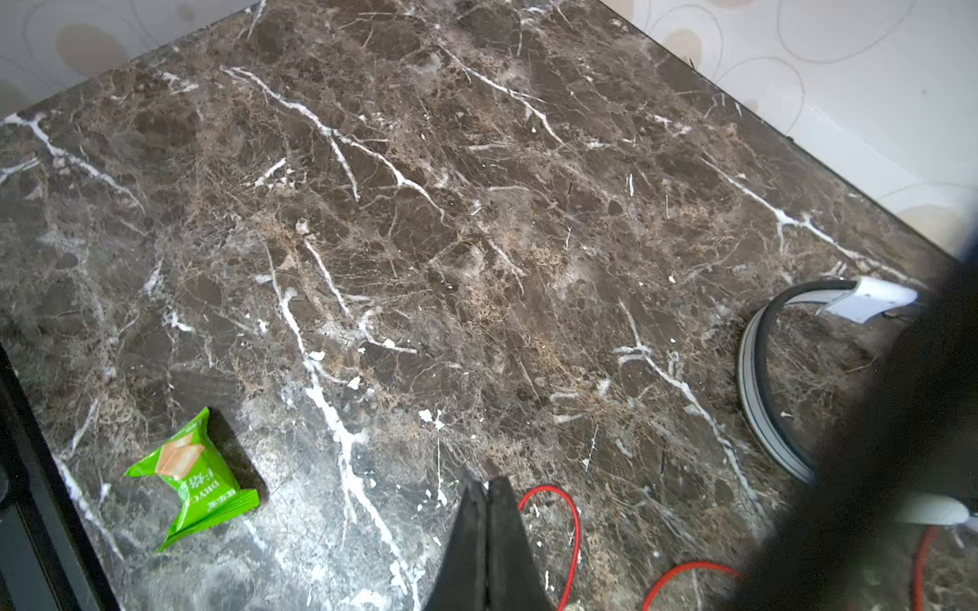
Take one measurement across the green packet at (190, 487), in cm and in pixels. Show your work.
Real size ≈ 6.3 cm
Endpoints: (169, 440), (209, 527)
Size in pixels = √((209 - 169)² + (527 - 440)²) = 96 px
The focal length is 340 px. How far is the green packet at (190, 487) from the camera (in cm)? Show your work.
Distance = focal length · real size / size in pixels = 340 · 6.3 / 96 = 22.3 cm
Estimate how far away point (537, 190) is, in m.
0.351
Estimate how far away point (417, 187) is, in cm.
34.3
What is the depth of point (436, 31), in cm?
42.3
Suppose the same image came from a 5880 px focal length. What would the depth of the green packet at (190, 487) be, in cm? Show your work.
Distance = focal length · real size / size in pixels = 5880 · 6.3 / 96 = 385.9 cm
